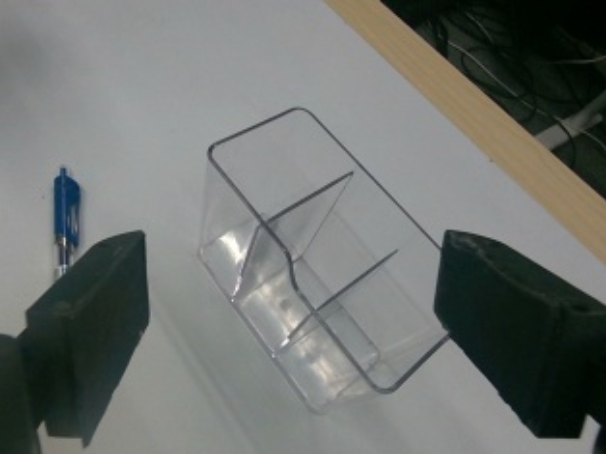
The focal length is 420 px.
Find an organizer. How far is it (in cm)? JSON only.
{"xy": [319, 255], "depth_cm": 27.6}
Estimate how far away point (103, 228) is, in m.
0.274
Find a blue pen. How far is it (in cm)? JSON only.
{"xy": [66, 188], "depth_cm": 27.4}
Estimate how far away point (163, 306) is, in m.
0.255
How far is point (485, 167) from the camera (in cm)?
35.8
